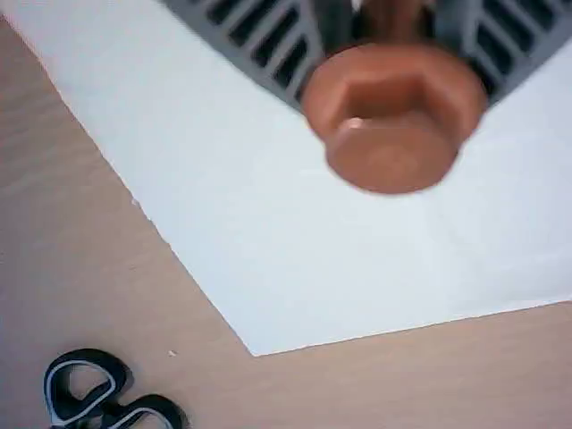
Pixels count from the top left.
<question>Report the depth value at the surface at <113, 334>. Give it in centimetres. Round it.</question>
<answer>20 centimetres</answer>
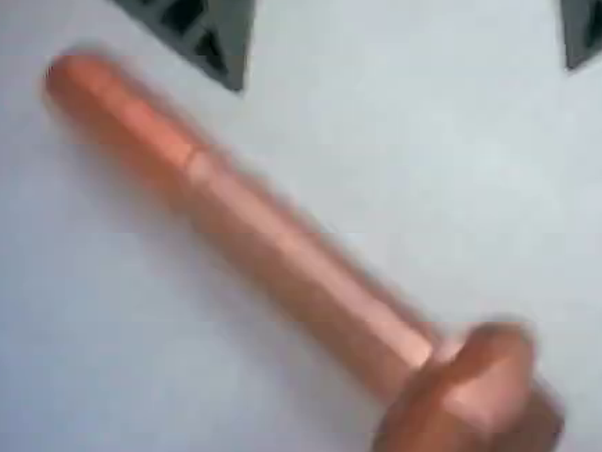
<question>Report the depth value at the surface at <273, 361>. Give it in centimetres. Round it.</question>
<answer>21 centimetres</answer>
